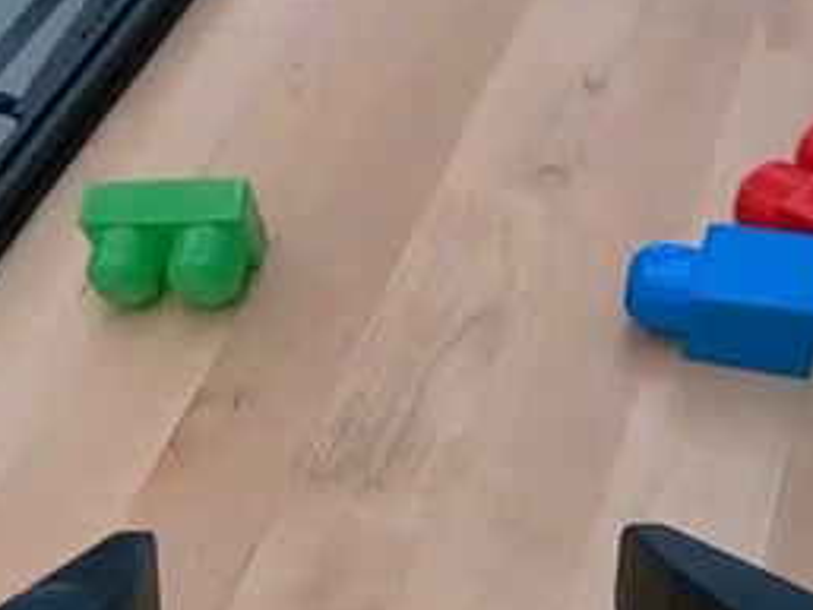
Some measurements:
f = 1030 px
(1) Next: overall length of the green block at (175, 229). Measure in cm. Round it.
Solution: 6
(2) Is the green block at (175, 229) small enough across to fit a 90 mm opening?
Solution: Yes.
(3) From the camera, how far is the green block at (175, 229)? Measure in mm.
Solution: 373
